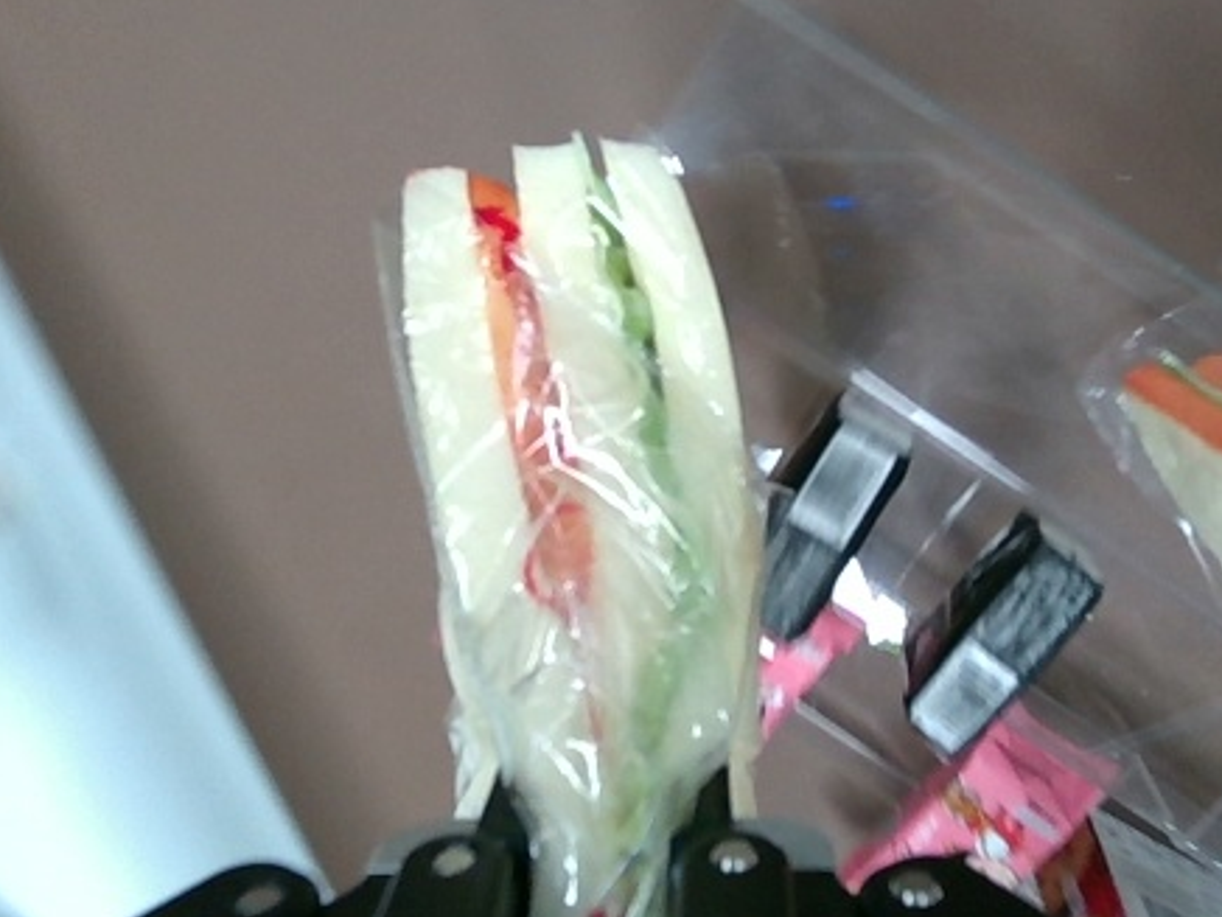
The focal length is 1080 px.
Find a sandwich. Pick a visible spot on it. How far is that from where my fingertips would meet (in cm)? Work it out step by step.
Where the fingertips would meet: at (628, 765), depth ≈ 15.5 cm
Sandwich: at (575, 399), depth ≈ 13.8 cm
Forward = object depth − fingertip depth = 13.8 − 15.5 = -1.7 cm
Right of the fingertips ≈ -0.6 cm
Down from the fingertips ≈ -5.3 cm
Distance = √(forward² + right² + down²) = √((-1.7)² + (-0.6)² + (-5.3)²) = 5.6 cm
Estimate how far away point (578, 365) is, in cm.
14.0
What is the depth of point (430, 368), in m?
0.139
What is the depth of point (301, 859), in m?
0.557
